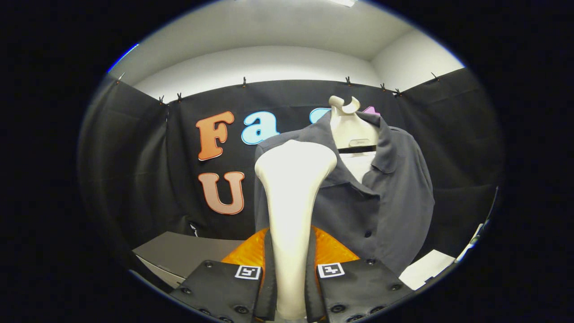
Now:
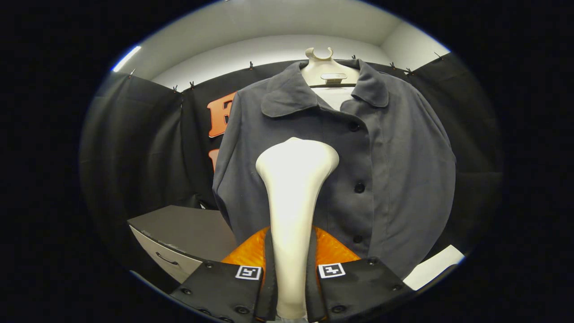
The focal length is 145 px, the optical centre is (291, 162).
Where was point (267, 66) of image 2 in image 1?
[261, 84]
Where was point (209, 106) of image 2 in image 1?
[198, 124]
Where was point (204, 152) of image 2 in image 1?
[193, 175]
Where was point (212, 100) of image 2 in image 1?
[202, 118]
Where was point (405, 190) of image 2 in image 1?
[397, 232]
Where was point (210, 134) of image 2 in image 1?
[200, 157]
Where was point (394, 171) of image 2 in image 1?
[392, 221]
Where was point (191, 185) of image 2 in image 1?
[180, 206]
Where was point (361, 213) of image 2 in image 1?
[369, 252]
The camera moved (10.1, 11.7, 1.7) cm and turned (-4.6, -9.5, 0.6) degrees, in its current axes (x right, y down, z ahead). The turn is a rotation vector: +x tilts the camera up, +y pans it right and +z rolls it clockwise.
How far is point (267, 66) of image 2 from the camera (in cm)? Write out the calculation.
In image 1: (261, 84)
Lens distortion: too large to triangulate
Depth: about 84.3 cm
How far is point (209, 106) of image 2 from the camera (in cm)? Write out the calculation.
In image 1: (198, 124)
Lens distortion: too large to triangulate
Depth: about 88.3 cm
